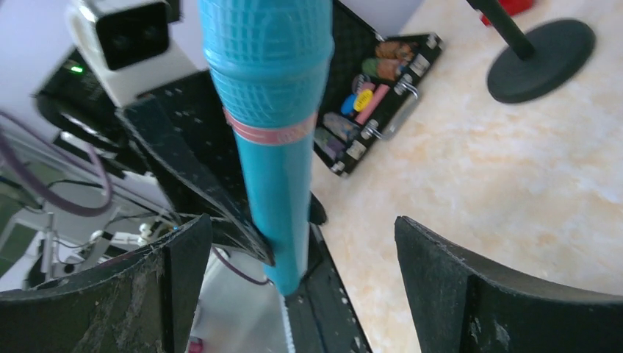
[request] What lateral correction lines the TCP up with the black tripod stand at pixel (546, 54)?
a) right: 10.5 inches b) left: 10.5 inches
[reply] a
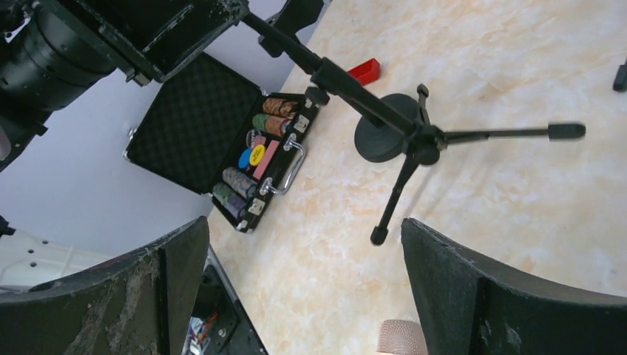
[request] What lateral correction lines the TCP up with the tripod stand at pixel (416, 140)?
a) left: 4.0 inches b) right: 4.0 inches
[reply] b
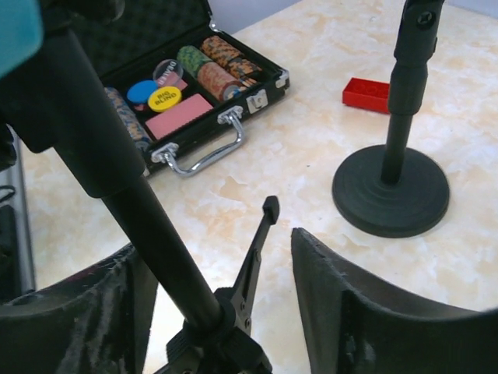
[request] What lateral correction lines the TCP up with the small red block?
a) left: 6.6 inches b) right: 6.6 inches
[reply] b
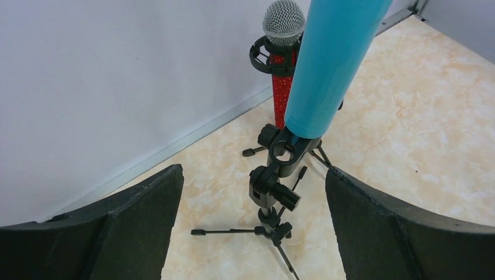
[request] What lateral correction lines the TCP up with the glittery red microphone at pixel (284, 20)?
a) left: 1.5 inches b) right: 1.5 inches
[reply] b
